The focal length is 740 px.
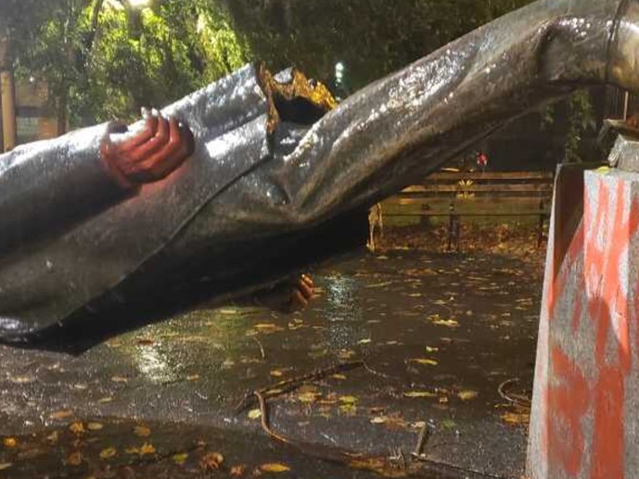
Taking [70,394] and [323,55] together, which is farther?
[323,55]

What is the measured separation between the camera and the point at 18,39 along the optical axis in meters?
11.1

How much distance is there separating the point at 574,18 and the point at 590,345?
1.33m

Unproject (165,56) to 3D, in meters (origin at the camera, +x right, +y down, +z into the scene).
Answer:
(-2.76, -3.30, 13.35)

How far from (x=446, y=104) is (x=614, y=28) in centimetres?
73

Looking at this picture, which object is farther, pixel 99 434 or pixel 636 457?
pixel 99 434

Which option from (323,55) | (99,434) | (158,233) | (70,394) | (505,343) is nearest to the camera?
(158,233)

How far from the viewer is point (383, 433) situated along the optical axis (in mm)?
4787

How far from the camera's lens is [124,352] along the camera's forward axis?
6878mm

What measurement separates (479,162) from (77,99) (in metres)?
9.60

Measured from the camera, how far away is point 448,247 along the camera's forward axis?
12881 millimetres

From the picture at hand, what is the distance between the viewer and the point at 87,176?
3757 mm

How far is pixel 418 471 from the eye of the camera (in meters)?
4.21

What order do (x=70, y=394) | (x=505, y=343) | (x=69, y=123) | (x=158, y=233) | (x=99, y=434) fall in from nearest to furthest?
(x=158, y=233) → (x=99, y=434) → (x=70, y=394) → (x=505, y=343) → (x=69, y=123)

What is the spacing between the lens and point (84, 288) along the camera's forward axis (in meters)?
3.99

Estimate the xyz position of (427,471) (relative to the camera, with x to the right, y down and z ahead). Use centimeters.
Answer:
(62, 132, 421)

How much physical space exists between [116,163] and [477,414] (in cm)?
302

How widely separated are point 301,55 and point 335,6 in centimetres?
102

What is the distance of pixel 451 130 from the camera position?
3169 millimetres

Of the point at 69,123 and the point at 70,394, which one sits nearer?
the point at 70,394

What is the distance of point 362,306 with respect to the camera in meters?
8.63

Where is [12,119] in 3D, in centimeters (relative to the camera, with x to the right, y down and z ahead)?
(-1168, -456, 2858)

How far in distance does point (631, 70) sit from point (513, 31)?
1.75 ft
